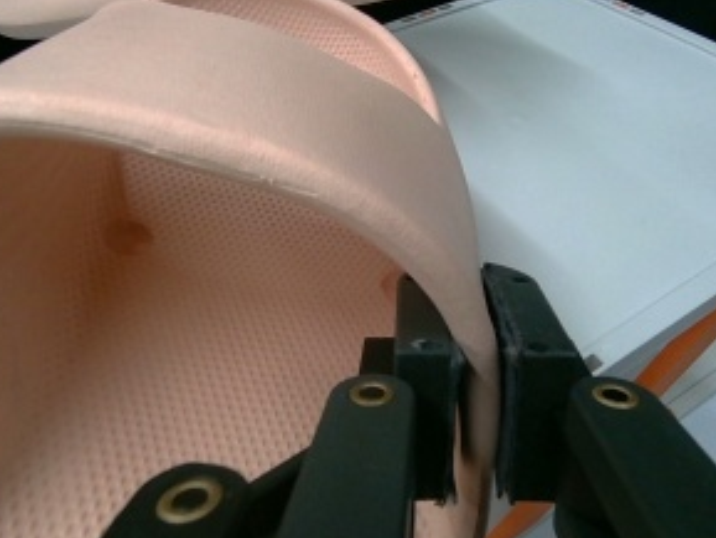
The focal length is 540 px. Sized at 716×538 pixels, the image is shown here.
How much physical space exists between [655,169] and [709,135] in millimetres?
38

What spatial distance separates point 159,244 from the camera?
18.1 centimetres

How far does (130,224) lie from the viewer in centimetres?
17.9

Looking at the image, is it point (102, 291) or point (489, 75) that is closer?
point (102, 291)

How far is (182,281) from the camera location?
180mm

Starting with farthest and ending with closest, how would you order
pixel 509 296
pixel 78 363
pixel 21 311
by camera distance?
pixel 78 363 → pixel 21 311 → pixel 509 296

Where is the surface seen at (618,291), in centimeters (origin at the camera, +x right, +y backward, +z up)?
(8.9, -17.7, -0.8)

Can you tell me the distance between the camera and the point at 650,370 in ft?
0.682

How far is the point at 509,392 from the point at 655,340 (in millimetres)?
113

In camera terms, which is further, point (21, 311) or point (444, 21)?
point (444, 21)

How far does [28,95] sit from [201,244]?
4.21 inches

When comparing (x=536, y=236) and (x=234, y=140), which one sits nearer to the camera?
(x=234, y=140)

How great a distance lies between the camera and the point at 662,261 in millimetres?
182

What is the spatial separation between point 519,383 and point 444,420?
0.039 ft

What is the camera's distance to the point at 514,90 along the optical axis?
0.267 meters

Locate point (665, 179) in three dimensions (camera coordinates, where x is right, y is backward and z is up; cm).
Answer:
(12.7, -21.0, 3.7)

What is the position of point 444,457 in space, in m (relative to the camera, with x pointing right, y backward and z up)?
(0.013, -0.077, -0.027)

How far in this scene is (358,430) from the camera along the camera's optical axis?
2.54 inches

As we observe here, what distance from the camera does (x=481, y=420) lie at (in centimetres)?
8.3

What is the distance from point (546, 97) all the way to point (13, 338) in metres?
0.238

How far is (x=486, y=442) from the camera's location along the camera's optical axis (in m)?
0.084

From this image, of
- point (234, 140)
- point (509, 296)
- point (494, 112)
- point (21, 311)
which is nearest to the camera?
point (234, 140)

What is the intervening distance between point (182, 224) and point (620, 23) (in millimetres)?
274
